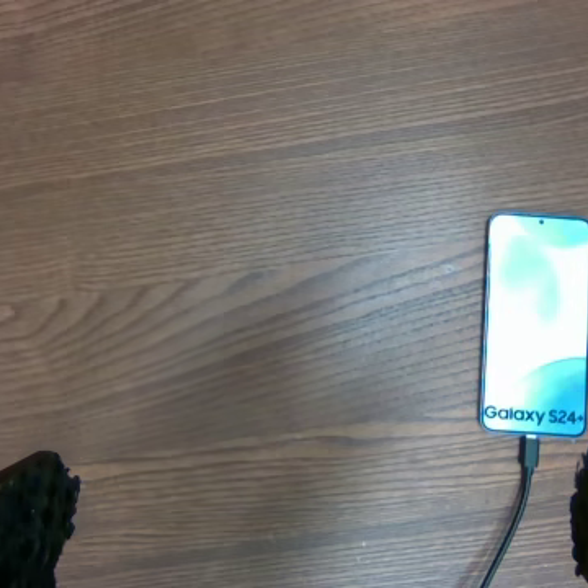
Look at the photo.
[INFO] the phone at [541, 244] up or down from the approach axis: down
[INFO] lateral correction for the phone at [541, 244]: right
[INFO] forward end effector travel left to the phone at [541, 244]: 293 mm
